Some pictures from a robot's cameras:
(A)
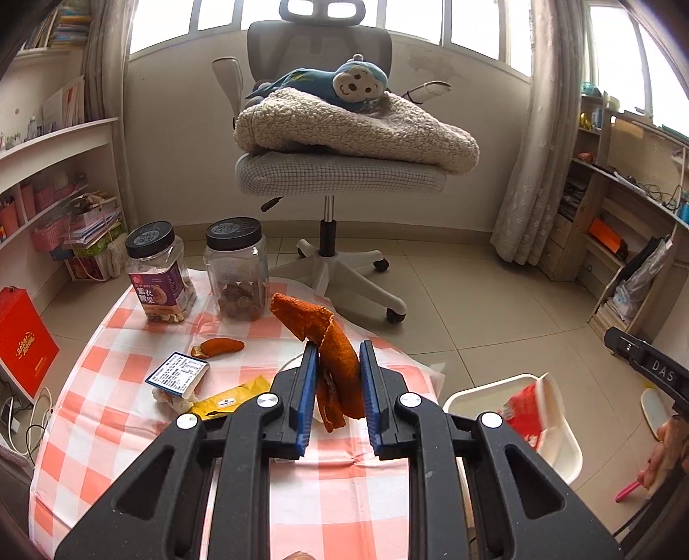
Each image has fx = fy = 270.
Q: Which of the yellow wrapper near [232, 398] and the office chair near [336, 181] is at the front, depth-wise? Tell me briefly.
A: The yellow wrapper, I think.
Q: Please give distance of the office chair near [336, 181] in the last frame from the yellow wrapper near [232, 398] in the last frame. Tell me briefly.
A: About 38.9 centimeters, straight-line.
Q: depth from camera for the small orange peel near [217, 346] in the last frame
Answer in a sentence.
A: It's 37.2 centimeters away.
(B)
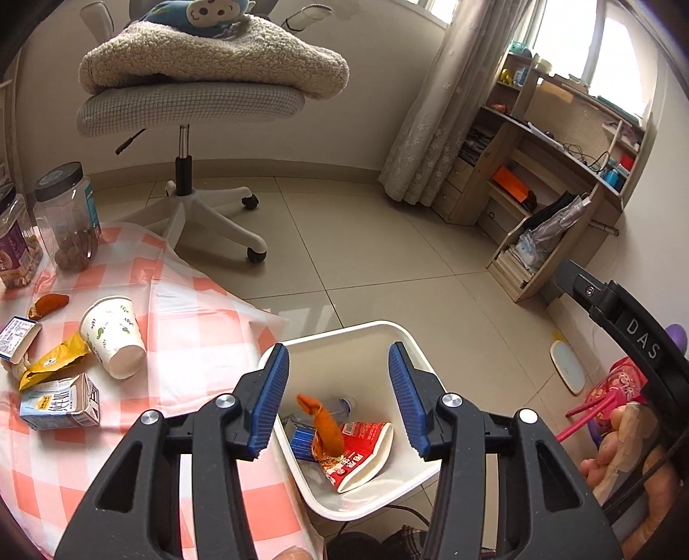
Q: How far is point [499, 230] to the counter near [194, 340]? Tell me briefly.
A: About 171.7 centimeters.
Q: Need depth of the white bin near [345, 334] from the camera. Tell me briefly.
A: Roughly 35.7 centimeters.
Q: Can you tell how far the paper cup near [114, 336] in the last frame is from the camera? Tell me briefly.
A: Maybe 19.8 centimeters.
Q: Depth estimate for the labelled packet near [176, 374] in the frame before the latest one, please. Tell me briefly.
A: About 28.6 centimeters.
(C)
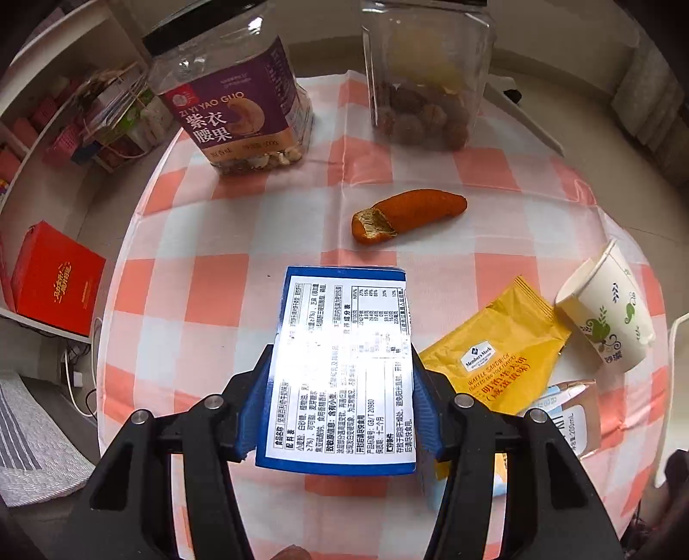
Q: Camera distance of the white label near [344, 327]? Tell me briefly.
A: Roughly 10.9 centimeters.
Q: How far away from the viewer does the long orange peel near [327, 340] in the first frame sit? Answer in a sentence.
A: I'd say 10.7 centimeters.
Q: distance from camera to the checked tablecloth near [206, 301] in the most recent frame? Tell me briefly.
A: 18.9 centimeters.
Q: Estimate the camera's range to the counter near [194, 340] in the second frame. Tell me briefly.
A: 28.1 centimeters or so.
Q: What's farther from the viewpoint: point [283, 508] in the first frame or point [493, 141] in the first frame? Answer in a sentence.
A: That would be point [493, 141] in the first frame.
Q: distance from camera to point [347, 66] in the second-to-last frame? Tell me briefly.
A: Approximately 42.6 centimeters.
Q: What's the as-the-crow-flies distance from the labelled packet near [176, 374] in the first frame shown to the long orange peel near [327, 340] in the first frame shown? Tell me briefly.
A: Around 28.9 centimeters.
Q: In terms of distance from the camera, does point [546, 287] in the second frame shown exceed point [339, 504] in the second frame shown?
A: yes
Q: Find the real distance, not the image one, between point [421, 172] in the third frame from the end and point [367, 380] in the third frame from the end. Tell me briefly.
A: Around 51.2 centimeters, point to point.
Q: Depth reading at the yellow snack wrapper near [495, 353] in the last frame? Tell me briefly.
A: About 13.7 centimeters from the camera.
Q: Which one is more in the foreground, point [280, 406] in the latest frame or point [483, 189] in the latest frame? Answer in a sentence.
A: Point [280, 406] in the latest frame is nearer.
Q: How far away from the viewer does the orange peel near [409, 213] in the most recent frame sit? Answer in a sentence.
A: Its depth is about 16.6 centimeters.
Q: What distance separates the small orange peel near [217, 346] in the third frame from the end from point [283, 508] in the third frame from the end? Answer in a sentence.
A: The distance is about 25.6 centimeters.
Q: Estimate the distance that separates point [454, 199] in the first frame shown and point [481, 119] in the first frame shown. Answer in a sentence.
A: It's about 47.7 centimeters.
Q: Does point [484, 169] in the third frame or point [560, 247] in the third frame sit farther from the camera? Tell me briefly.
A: Point [484, 169] in the third frame.
